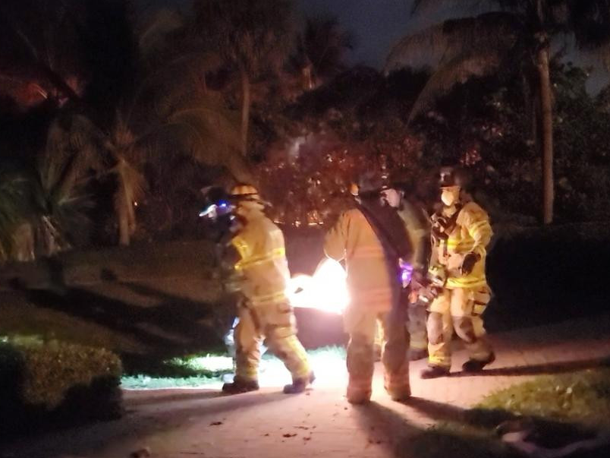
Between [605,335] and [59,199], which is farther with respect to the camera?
[59,199]

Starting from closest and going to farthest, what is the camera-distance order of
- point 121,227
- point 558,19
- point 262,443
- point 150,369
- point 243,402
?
point 262,443 → point 243,402 → point 150,369 → point 558,19 → point 121,227

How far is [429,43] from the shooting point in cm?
2255

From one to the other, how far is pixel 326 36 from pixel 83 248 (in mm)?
22369

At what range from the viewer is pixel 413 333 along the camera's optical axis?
37.3 ft

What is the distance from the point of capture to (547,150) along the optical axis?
877 inches

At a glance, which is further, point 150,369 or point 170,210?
point 170,210

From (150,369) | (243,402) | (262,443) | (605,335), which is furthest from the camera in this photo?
(150,369)

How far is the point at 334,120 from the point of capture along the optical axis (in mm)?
25485

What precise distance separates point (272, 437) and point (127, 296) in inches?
558

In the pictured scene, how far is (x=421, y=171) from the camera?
23.7 m

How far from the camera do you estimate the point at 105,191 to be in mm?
28168

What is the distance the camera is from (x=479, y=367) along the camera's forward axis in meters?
10.0

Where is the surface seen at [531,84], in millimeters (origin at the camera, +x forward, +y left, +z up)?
(24087, -5449, 3468)

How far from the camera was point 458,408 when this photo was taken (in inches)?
330

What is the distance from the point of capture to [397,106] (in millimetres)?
27479

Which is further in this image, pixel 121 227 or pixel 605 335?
pixel 121 227

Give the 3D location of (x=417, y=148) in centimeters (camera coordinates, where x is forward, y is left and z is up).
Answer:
(2442, -275, 196)

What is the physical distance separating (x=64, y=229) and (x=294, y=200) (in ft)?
18.5

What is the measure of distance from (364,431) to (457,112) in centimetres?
1919

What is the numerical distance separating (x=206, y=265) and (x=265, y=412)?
16143 mm

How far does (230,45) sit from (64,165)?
267 inches

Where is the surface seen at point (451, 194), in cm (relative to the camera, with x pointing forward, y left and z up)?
(971, -142, 34)
